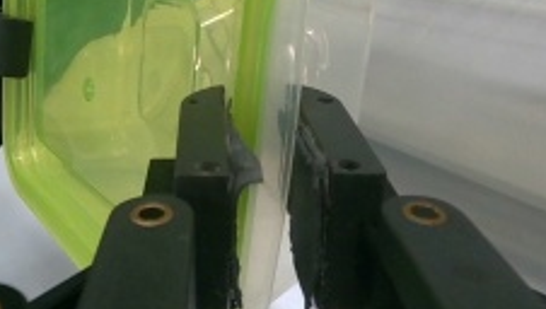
the point at x=535, y=49 vs the point at x=539, y=245 farther:
The point at x=535, y=49.
the point at x=25, y=223 depth from viewpoint:
43.4 cm.
depth to the point at x=491, y=37:
37.1 cm.
